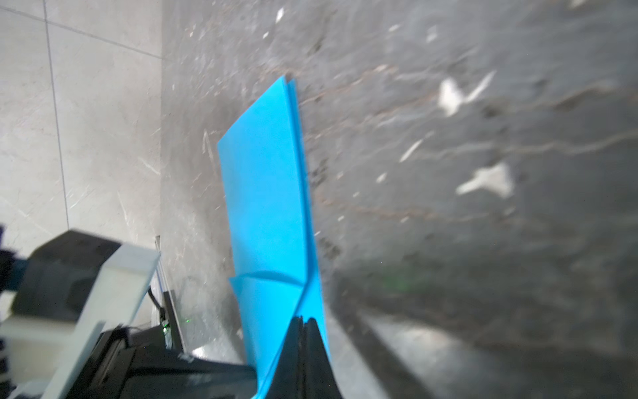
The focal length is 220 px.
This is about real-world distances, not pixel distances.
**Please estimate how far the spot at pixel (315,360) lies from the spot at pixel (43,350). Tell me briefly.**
Roughly 4.8 inches.

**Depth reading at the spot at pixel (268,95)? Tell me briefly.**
Depth: 5.4 inches.

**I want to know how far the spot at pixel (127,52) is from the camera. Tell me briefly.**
Depth: 19.5 inches.

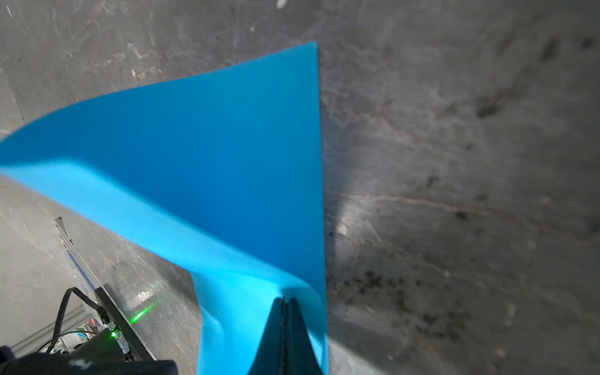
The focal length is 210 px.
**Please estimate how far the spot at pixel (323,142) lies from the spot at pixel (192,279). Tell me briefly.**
Roughly 5.2 inches.

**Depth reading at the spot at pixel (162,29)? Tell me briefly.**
Depth: 3.5 inches.

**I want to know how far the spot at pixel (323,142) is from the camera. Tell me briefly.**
Depth: 2.5 inches.

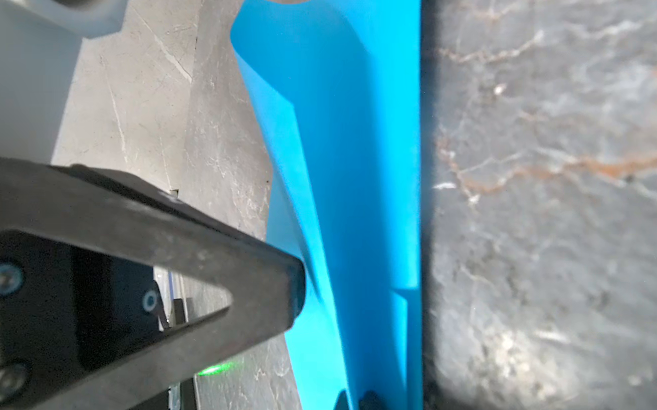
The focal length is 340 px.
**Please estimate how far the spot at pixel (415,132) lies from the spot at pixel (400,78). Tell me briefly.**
Roughly 0.6 inches.

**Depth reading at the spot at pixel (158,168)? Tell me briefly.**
Depth: 22.1 inches.

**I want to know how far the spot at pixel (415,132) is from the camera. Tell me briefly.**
Depth: 3.2 inches.

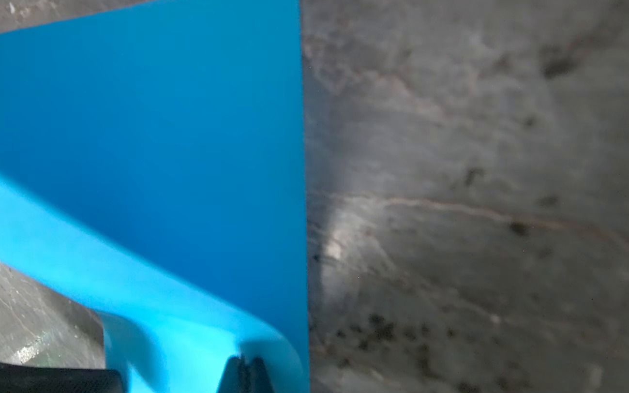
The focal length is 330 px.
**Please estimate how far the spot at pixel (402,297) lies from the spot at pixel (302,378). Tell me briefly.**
Roughly 1.4 inches.

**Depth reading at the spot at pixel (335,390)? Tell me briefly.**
Depth: 3.4 inches.

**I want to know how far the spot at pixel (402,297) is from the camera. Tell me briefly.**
Depth: 2.7 inches.

